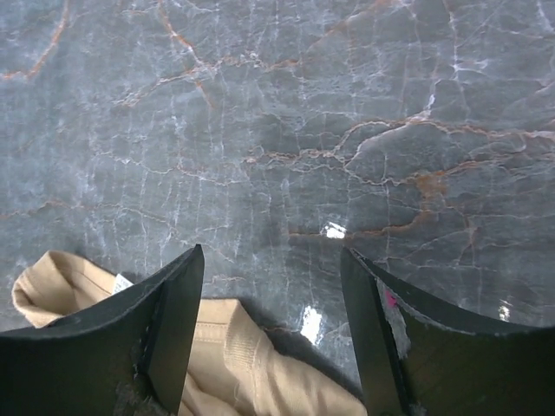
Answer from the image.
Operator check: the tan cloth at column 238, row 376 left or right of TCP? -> left
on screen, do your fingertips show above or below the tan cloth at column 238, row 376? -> above
